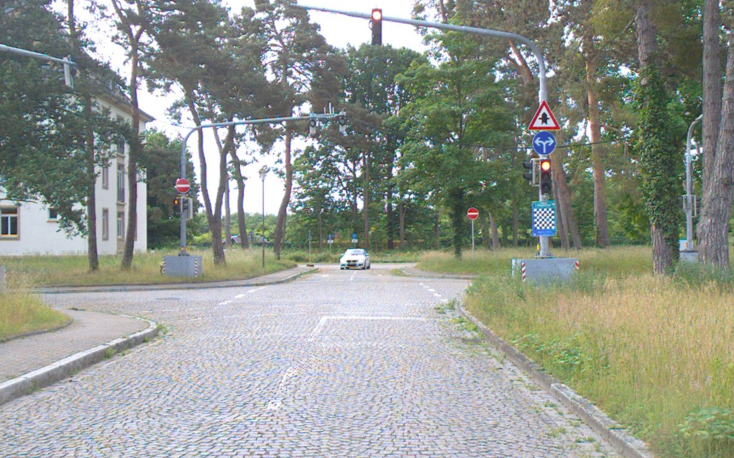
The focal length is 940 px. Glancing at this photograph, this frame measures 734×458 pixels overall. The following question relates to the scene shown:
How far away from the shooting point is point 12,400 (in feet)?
34.0

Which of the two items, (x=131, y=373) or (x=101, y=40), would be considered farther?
(x=101, y=40)

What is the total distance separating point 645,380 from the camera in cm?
850

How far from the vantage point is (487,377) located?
1134 centimetres

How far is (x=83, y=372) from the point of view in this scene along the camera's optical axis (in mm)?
12575

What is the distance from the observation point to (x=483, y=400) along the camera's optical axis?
9584mm

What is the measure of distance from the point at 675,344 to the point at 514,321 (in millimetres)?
7317

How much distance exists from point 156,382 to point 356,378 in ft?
7.61

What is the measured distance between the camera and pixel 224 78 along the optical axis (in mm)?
45754

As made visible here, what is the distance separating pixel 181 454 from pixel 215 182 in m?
34.8

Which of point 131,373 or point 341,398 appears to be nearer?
point 341,398

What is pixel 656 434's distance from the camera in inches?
283

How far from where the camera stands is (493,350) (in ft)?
48.6

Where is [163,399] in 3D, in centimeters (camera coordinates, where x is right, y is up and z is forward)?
(-209, -168, 970)

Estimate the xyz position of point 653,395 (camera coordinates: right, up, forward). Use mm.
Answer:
(2542, -1409, 8220)

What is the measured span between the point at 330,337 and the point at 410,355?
268cm

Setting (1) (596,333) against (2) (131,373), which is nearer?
(1) (596,333)

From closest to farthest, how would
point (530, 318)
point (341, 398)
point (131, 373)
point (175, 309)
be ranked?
point (341, 398)
point (131, 373)
point (530, 318)
point (175, 309)

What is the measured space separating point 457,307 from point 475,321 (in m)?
4.68

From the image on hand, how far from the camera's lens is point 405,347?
46.5 ft

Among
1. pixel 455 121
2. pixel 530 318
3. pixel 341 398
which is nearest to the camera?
pixel 341 398

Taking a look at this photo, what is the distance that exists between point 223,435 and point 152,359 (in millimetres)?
6072

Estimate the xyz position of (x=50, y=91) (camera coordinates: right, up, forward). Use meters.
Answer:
(-12.23, 5.08, 36.75)
